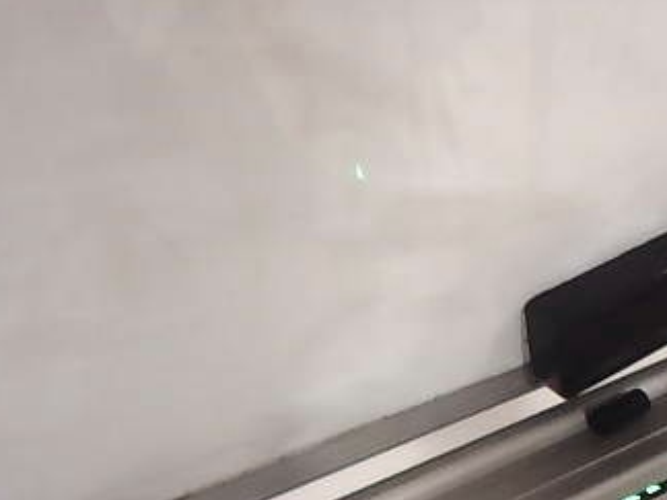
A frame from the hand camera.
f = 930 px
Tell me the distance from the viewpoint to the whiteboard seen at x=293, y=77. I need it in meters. 0.361 meters
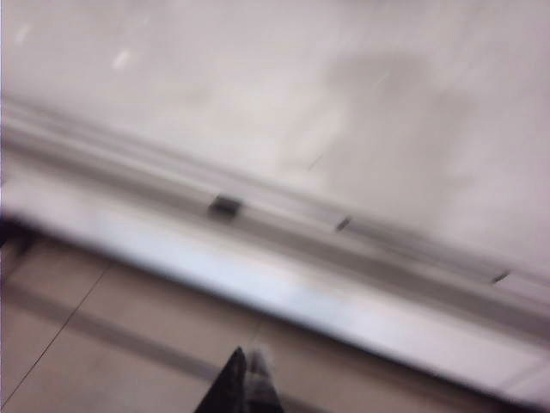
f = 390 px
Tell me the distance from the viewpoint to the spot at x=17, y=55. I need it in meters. 0.460 meters
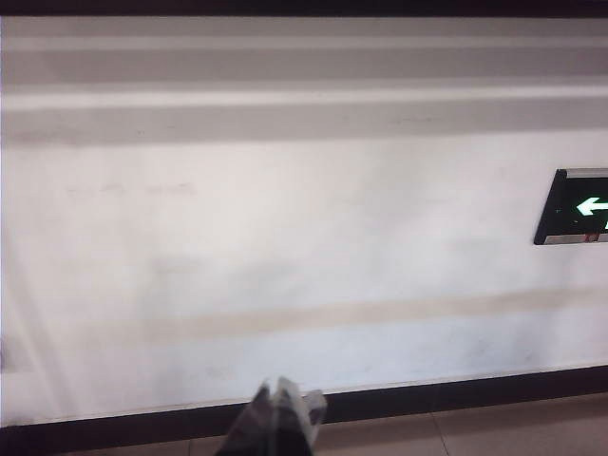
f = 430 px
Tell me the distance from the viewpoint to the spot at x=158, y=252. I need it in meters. 0.787 meters
